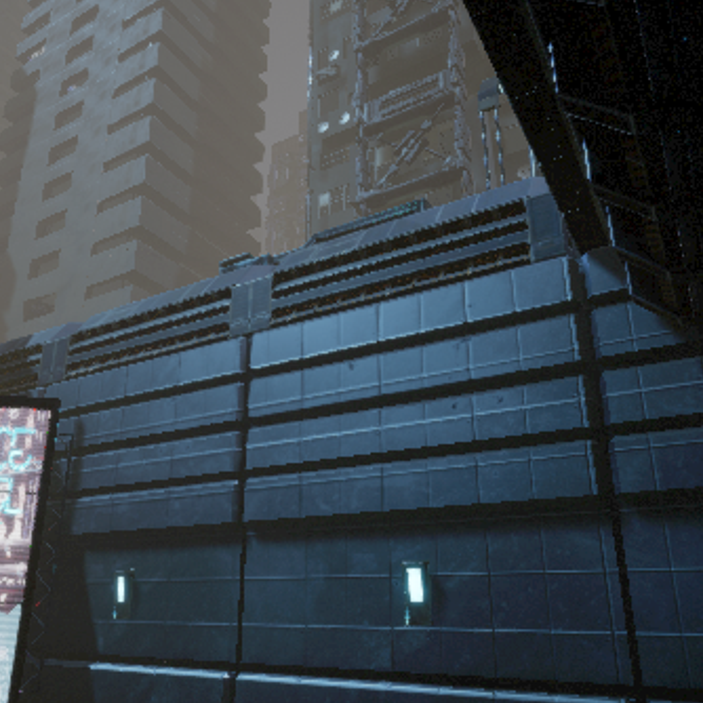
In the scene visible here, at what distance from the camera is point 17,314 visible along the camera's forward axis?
4238cm

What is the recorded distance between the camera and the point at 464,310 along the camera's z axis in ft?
35.5

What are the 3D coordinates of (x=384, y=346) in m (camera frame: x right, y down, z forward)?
(0.50, -0.06, 11.37)

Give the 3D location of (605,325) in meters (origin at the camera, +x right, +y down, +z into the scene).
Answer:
(3.47, -0.33, 9.70)

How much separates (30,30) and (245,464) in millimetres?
58208

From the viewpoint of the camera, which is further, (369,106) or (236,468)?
(369,106)

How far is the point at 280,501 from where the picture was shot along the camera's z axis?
1120 cm

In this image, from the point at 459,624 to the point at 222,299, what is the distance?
26.6 ft

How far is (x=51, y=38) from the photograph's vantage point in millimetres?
52396

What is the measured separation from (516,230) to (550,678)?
6.81m

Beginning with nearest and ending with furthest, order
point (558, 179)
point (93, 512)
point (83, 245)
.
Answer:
1. point (558, 179)
2. point (93, 512)
3. point (83, 245)

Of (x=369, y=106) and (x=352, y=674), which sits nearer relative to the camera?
(x=352, y=674)

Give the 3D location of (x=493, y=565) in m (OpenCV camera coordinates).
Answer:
(1.95, 3.01, 9.47)

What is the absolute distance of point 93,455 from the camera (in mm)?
13826

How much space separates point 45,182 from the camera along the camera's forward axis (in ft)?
151

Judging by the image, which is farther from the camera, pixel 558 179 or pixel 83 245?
pixel 83 245

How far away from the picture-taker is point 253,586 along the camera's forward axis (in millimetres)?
11143

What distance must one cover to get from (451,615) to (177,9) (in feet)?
159

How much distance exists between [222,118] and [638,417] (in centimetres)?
4600

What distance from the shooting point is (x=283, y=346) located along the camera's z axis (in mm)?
12312

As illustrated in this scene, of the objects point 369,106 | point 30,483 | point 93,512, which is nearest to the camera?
point 93,512

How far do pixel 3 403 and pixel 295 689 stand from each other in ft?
29.1

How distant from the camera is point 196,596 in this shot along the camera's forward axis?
457 inches
